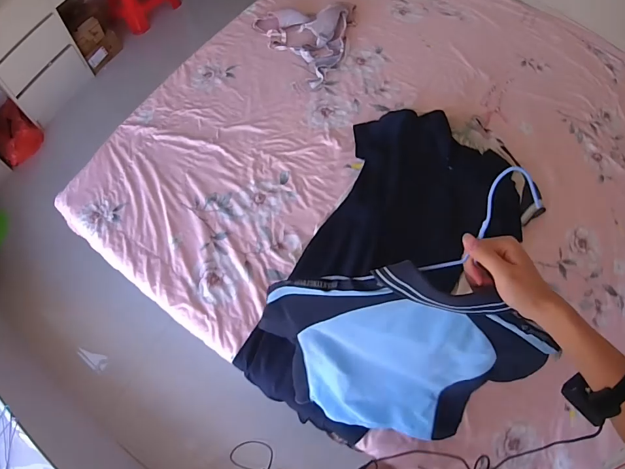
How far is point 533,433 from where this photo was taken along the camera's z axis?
82.5cm

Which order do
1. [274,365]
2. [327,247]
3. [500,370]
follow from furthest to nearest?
[327,247], [274,365], [500,370]

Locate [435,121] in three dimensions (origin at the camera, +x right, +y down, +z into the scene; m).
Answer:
(0.364, -0.331, 1.115)

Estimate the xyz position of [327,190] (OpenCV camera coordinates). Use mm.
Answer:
(41, -118, 1075)

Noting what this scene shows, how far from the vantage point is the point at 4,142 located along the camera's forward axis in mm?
1567

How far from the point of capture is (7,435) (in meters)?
0.847

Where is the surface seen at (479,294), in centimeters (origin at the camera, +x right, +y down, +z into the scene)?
(17.2, 6.3, 38.7)

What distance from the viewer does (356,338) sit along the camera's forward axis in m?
0.496

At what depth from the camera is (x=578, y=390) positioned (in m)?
0.357

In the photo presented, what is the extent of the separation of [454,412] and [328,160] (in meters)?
0.725

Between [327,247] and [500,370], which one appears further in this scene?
[327,247]

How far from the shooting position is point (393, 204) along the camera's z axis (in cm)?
102.1

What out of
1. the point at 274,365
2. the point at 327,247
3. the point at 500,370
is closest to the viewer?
the point at 500,370

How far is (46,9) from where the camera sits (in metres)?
1.404

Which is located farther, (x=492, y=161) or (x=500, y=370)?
(x=492, y=161)

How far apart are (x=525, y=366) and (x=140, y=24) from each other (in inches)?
96.48

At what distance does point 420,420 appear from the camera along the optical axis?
0.782m

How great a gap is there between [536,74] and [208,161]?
1.194m

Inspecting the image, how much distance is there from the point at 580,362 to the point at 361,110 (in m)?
0.987

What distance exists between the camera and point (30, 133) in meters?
1.660

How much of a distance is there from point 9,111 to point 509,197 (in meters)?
2.248

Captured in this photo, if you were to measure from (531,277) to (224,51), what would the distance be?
126.7 cm
